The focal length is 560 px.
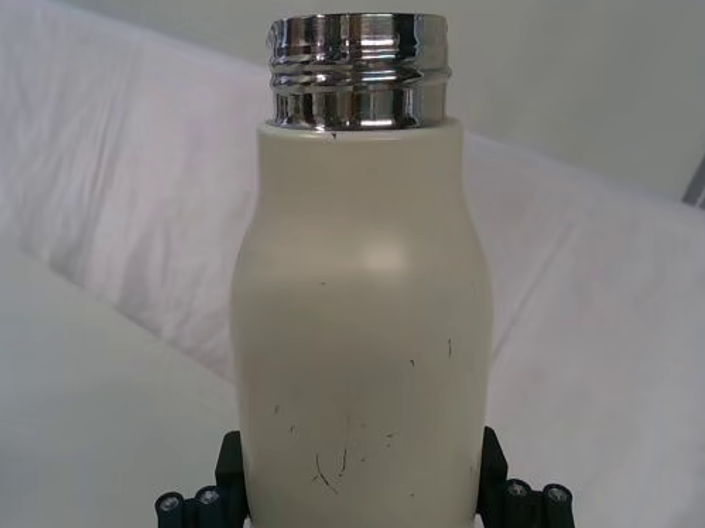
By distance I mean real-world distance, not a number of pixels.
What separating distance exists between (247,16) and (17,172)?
0.421 m

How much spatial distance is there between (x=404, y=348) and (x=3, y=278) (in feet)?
2.115

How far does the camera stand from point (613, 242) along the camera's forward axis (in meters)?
0.464

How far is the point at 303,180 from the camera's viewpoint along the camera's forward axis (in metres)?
0.115

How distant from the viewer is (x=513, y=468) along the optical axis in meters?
0.514

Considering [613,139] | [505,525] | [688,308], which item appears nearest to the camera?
[505,525]

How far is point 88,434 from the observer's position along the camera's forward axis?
0.427 meters

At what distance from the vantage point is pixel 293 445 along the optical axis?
13.0cm

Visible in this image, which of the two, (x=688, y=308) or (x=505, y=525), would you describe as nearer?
(x=505, y=525)

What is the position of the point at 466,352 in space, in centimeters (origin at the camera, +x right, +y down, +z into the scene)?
(2.6, 2.0, 12.7)

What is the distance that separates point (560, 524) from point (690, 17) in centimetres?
69.6

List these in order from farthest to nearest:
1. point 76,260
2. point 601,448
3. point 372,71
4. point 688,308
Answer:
point 76,260
point 601,448
point 688,308
point 372,71

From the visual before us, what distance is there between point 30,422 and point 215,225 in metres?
0.289

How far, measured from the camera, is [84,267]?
73.4 cm

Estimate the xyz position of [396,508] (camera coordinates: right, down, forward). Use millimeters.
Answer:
(10, 59, 133)

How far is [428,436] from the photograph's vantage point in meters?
0.129

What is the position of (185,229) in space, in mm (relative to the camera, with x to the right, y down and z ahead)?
(-198, -41, 655)

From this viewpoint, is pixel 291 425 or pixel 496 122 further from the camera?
pixel 496 122

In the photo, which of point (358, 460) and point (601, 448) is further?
point (601, 448)

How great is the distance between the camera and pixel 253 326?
125 millimetres

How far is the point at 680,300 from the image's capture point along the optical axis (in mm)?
449

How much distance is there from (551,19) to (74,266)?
2.301 feet
